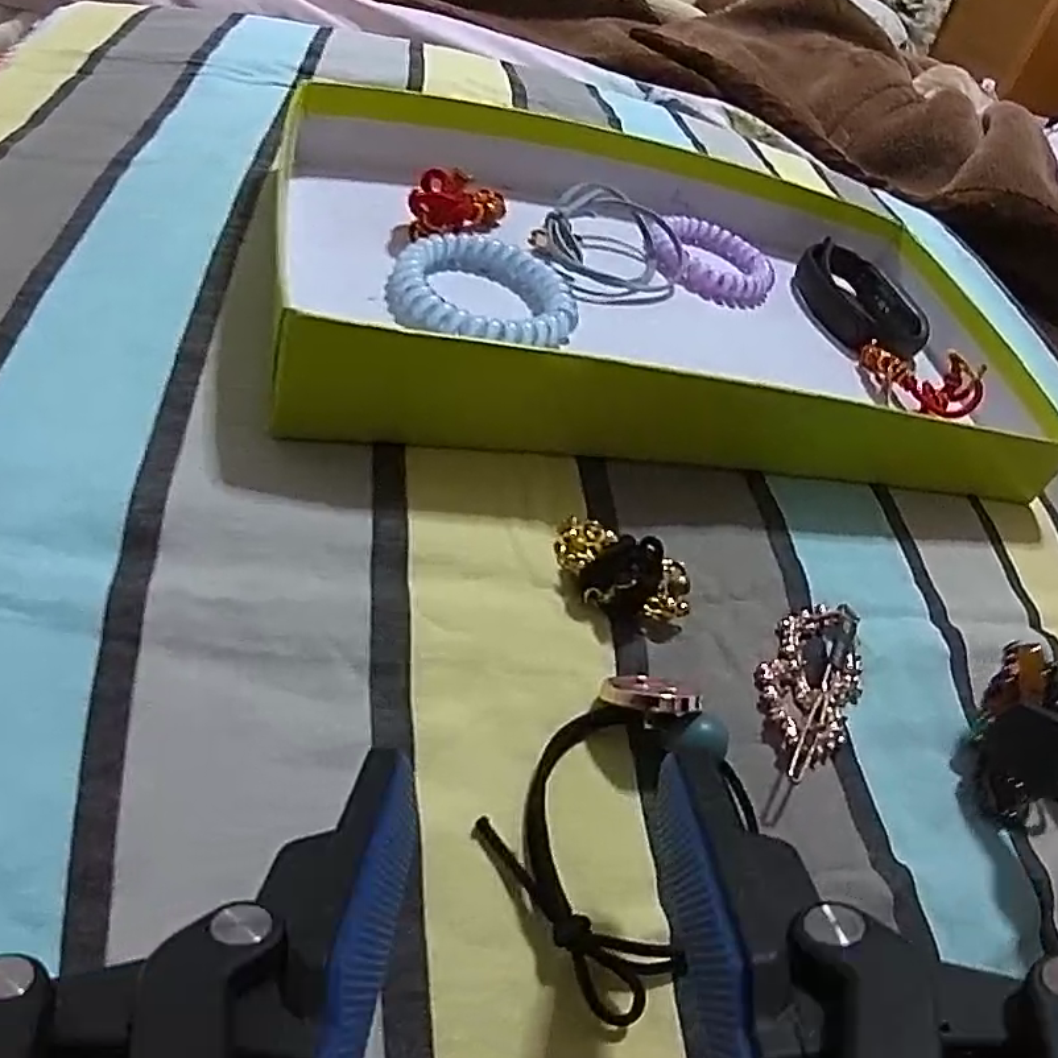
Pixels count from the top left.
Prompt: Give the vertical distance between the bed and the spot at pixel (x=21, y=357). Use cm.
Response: It's 0.0 cm up.

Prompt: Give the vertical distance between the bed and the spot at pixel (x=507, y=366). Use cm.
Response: Its height is 2.7 cm.

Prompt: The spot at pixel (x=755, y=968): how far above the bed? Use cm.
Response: It's 6.1 cm up.

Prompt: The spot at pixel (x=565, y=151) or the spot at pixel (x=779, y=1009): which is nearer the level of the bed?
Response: The spot at pixel (x=565, y=151) is lower.

